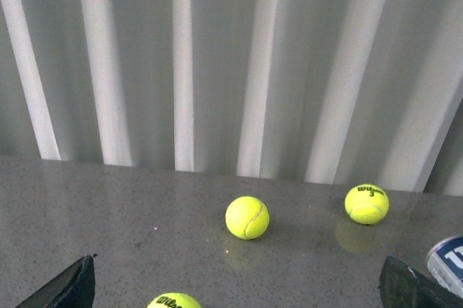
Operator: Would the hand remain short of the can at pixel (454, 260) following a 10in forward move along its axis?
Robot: no
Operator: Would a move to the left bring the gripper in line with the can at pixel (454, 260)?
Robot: no
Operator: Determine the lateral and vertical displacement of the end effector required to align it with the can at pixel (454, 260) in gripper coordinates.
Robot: right: 9.7in and down: 6.3in
